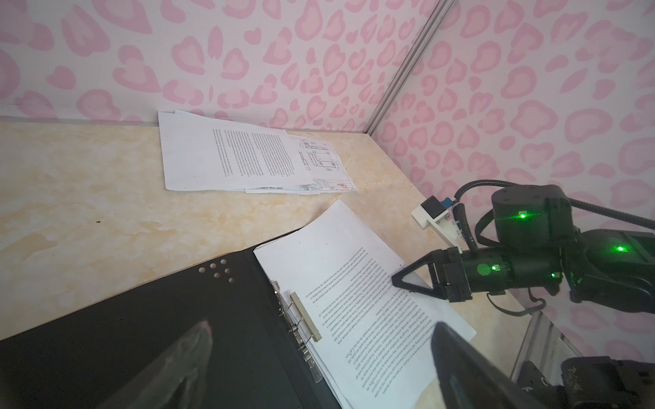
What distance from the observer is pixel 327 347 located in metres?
0.326

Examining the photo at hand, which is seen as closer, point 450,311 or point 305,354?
point 305,354

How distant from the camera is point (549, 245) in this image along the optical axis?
0.278 metres

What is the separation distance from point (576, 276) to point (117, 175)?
2.060 ft

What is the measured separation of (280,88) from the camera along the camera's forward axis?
0.590 m

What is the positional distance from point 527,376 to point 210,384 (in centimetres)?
57.3

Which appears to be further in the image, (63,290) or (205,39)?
(205,39)

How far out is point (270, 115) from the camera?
0.629m

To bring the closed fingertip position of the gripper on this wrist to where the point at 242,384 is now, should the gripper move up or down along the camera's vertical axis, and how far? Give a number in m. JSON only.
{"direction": "down", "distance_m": 0.142}

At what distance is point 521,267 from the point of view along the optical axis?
29.5cm

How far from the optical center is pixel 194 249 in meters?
0.339

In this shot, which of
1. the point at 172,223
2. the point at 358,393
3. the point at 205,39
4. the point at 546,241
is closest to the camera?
the point at 546,241

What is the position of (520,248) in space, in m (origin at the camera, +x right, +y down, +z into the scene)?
(0.255, 0.053, 0.291)

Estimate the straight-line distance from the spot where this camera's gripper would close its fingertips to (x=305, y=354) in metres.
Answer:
0.255

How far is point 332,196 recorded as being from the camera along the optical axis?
0.553m

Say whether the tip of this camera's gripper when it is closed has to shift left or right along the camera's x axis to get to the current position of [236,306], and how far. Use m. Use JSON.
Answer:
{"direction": "left", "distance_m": 0.111}

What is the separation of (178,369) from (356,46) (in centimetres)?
72.6

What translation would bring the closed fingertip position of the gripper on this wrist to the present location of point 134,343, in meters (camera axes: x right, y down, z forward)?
(-0.198, 0.089, 0.152)

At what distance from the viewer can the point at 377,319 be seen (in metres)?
0.388

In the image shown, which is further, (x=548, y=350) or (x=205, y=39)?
(x=548, y=350)

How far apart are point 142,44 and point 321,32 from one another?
0.368 meters

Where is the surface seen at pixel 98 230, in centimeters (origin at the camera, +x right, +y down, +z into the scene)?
(-29.2, 3.3, 30.2)

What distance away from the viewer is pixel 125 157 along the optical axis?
0.386 m

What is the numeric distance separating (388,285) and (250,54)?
534mm

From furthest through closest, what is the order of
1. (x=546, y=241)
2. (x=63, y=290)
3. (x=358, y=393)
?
1. (x=358, y=393)
2. (x=546, y=241)
3. (x=63, y=290)

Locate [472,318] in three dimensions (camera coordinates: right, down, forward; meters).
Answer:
(0.328, 0.229, 0.490)

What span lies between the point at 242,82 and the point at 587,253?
635mm
